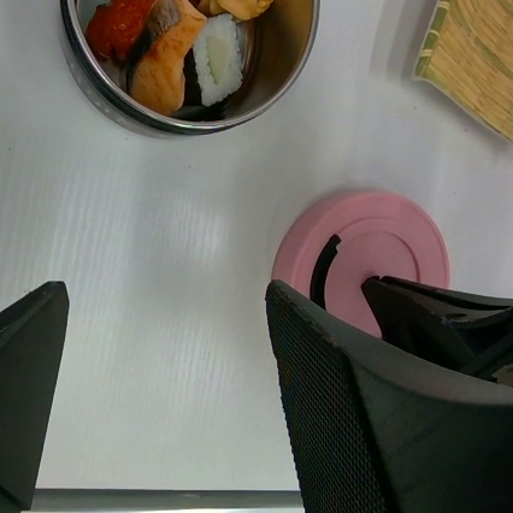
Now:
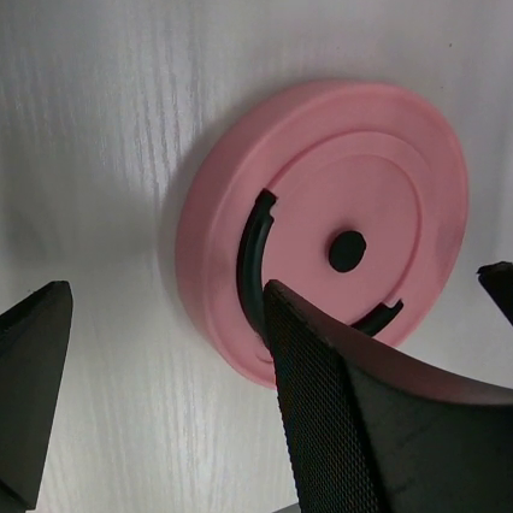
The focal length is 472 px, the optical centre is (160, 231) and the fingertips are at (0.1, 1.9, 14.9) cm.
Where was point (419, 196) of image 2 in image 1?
[422, 261]
